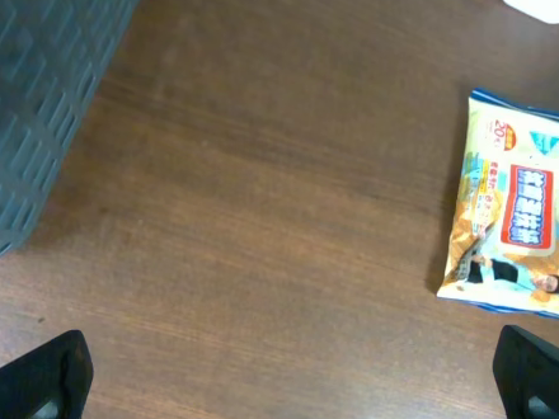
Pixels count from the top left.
- Give me the side offset to the dark basket at column 3, row 39, measured from the fingertips. Spell it out.
- left by one hundred thirty-two millimetres
- Give me the side offset to the yellow snack bag at column 507, row 274, measured from the fingertips. Spell it out.
- right by one hundred ninety-eight millimetres
- How far is the yellow snack bag at column 507, row 274 in front of your fingers, counting only the direction they point? Spell it out.
- two hundred forty-four millimetres
- wrist view, fingers at the dark basket at column 3, row 39, up or down?
- up
- How far forward of the tool tip is the dark basket at column 3, row 39, along the tool axis? Spell it out.
- one hundred twenty-nine millimetres
